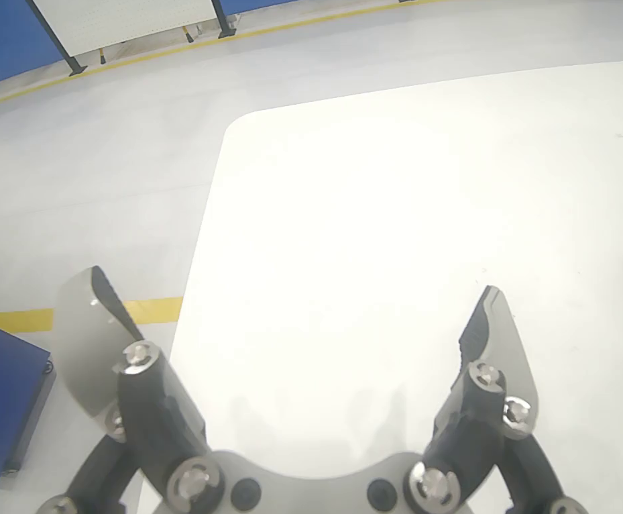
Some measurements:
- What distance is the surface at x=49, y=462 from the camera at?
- Approximately 95.9 centimetres.
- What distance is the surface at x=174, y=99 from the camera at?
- Approximately 230.1 centimetres.
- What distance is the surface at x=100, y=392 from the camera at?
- Approximately 8.1 centimetres.
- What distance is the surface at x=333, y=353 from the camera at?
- Approximately 27.5 centimetres.
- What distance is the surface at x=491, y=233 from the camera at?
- Approximately 32.0 centimetres.
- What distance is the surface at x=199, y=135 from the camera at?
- Approximately 192.6 centimetres.
